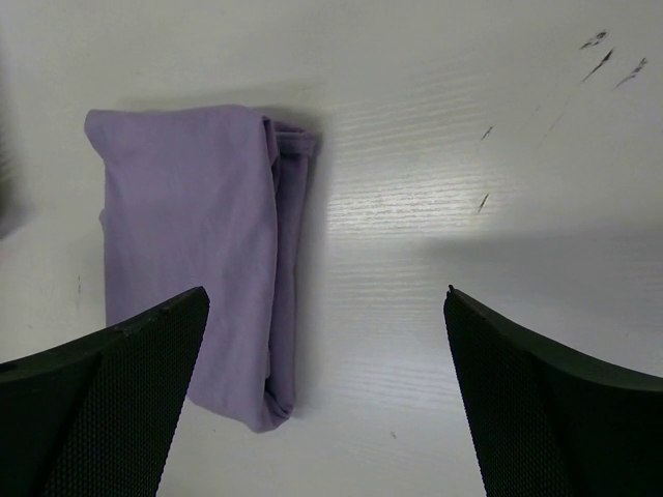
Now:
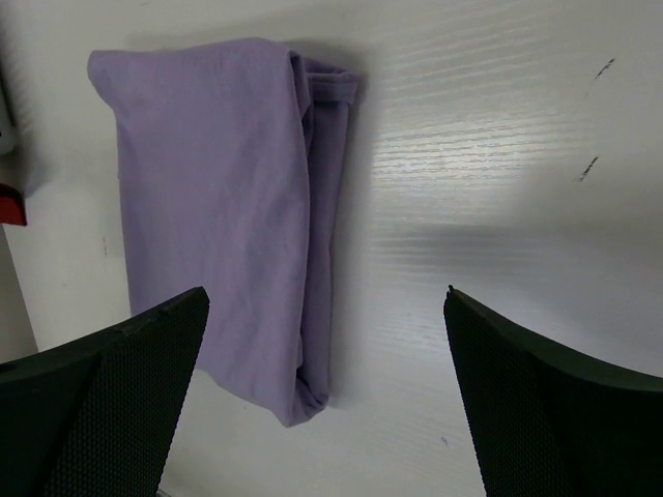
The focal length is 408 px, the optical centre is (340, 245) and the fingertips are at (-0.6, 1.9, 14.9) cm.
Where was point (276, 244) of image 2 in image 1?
[248, 268]
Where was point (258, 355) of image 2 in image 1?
[231, 368]
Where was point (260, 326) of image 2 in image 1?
[233, 341]
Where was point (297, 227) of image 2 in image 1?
[267, 252]
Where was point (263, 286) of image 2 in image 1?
[237, 305]
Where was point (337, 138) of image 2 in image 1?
[299, 182]
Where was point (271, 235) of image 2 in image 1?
[245, 260]
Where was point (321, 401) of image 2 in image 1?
[287, 410]
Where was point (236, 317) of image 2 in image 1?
[212, 334]
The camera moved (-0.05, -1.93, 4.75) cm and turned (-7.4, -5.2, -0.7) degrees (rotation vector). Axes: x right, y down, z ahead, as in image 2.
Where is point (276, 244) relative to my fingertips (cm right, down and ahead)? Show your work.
Same point in image 1: (248, 268)
Lens distortion: small
Corrected for the turn = (248, 268) rotated by (7.4, 5.2, 0.7) degrees = (286, 214)
Disparity in y = 214 - 244 = -30 px
Pixels from centre = 214 - 245 = -31 px
Depth = (focal length * move down - pixels from centre * move ahead) / disparity = (408 * (-1.93) - (-31) * 4.75) / (-30) = (-787.44 - (-147.25)) / (-30) = -640.19 / (-30) = 21.3 cm
Right of the camera = (x - centre x) * depth / focal length = (276 - 340) * 21.3 / 408 = -3.3 cm
Down from the camera = (y - centre y) * depth / focal length = (244 - 245) * 21.3 / 408 = -0.1 cm
Offset = (right, down, depth) - fingertips = (-3.3, -0.1, 21.3) - (-0.6, 1.9, 14.9) = (-2.7, -2.0, 6.4) cm
Would the fingertips close on that exact spot? no
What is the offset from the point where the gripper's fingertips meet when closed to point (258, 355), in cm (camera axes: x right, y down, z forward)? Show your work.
Same point in image 1: (231, 368)
Lens distortion: small
Corrected for the turn = (231, 368) rotated by (7.4, 5.2, 0.7) degrees = (271, 310)
Disparity in y = 310 - 355 = -45 px
Pixels from centre = 310 - 245 = 65 px
Depth = (focal length * move down - pixels from centre * move ahead) / disparity = (408 * (-1.93) - 65 * 4.75) / (-45) = (-787.44 - 308.75) / (-45) = -1096.19 / (-45) = 24.4 cm
Right of the camera = (x - centre x) * depth / focal length = (258 - 340) * 24.4 / 408 = -4.9 cm
Down from the camera = (y - centre y) * depth / focal length = (355 - 245) * 24.4 / 408 = 6.6 cm
Offset = (right, down, depth) - fingertips = (-4.9, 6.6, 24.4) - (-0.6, 1.9, 14.9) = (-4.3, 4.7, 9.5) cm
Would the fingertips close on that exact spot? no
